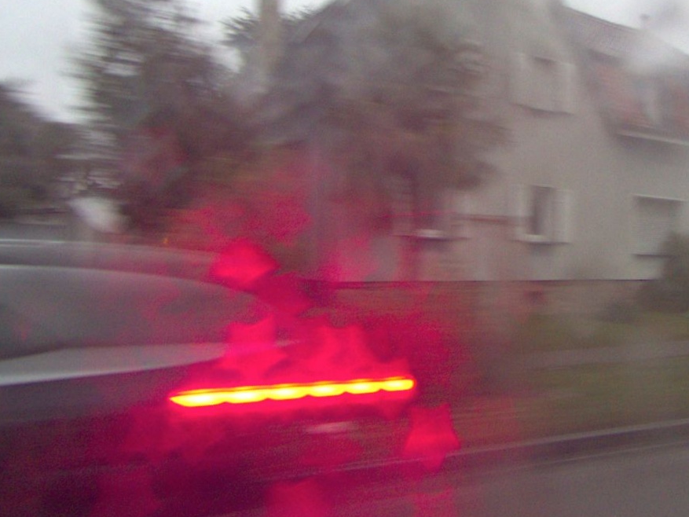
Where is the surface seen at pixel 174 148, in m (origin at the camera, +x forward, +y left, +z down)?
(13.58, 2.92, -1.83)

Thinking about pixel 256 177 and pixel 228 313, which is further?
pixel 256 177

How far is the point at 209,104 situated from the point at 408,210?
13.7ft

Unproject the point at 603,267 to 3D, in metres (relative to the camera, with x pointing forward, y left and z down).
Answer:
(18.68, -6.40, 0.21)

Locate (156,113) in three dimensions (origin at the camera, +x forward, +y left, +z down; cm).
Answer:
(1398, 332, -247)

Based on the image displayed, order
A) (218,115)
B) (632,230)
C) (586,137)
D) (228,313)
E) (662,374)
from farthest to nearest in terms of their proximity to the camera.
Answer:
(632,230) > (586,137) > (218,115) > (662,374) > (228,313)

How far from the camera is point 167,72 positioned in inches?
545

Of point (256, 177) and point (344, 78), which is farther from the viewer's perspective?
point (344, 78)

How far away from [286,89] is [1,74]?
574 centimetres

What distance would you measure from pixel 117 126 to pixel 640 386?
32.2 feet

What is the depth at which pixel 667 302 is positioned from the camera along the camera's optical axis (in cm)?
1936

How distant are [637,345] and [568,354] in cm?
222

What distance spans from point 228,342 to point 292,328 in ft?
0.90

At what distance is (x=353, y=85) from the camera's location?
13406 millimetres

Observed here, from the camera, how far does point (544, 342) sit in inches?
513

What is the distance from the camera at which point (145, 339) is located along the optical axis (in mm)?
3053

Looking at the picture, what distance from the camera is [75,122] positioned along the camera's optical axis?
39.2 ft

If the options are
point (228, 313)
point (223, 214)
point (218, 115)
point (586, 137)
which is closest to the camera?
point (228, 313)

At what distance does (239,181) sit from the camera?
40.1 ft

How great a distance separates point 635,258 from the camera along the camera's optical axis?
1935 cm

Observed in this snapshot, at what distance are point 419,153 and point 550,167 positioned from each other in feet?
21.2

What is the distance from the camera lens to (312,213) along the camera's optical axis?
1533 centimetres

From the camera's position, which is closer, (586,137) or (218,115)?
(218,115)
